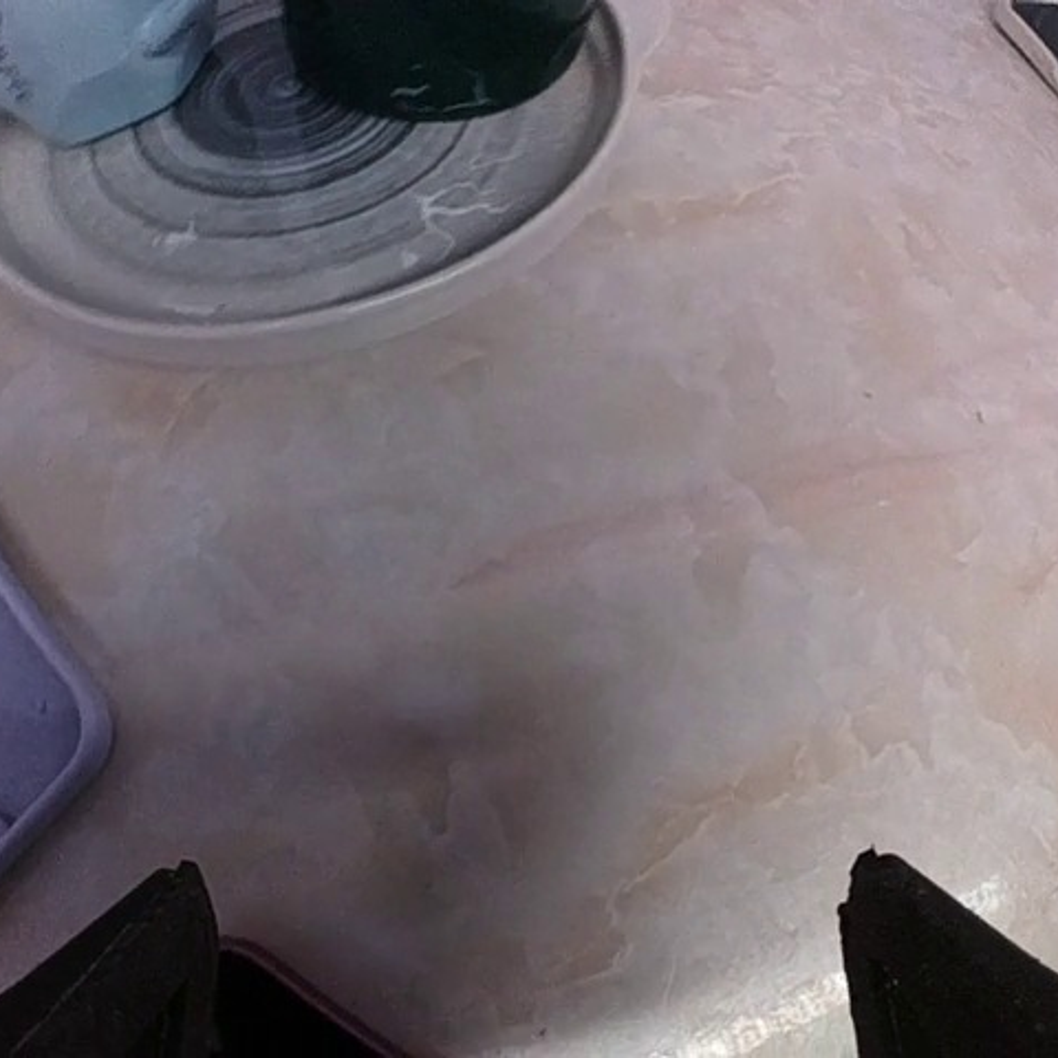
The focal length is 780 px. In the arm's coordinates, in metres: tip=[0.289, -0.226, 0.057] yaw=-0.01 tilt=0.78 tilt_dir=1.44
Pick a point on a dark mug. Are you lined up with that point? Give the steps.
Dark mug: pixel (417, 60)
Where the gripper would land, going straight down: (494, 872)
Gap right in the image ≈ -0.020 m
Gap up in the image ≈ 0.177 m
Image right, in the arm's axes = (cos(yaw), sin(yaw)) = (cos(-0.01), sin(-0.01)) = (1.000, -0.010)
Image up, in the arm's axes = (-sin(yaw), cos(yaw)) = (0.010, 1.000)
Move = gap right · image right + gap up · image up = -0.020 · (1.000, -0.010) + 0.177 · (0.010, 1.000) = (-0.018, 0.177) m
New position = tip + move = (0.289, -0.226) + (-0.018, 0.177) = (0.271, -0.049) m
Length of the move = √((-0.018)² + 0.177²) = 0.178 m
Lined up (within 0.02 m)? 0.178 ≥ 0.02, so no
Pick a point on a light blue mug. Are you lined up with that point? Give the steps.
Light blue mug: pixel (80, 67)
Where the gripper would land, going straight down: (494, 872)
Gap right in the image ≈ -0.100 m
Gap up in the image ≈ 0.167 m
Image right, in the arm's axes = (cos(yaw), sin(yaw)) = (cos(-0.01), sin(-0.01)) = (1.000, -0.010)
Image up, in the arm's axes = (-sin(yaw), cos(yaw)) = (0.010, 1.000)
Move = gap right · image right + gap up · image up = -0.100 · (1.000, -0.010) + 0.167 · (0.010, 1.000) = (-0.098, 0.168) m
New position = tip + move = (0.289, -0.226) + (-0.098, 0.168) = (0.191, -0.058) m
Length of the move = √((-0.098)² + 0.168²) = 0.194 m
Lined up (within 0.02 m)? 0.194 ≥ 0.02, so no
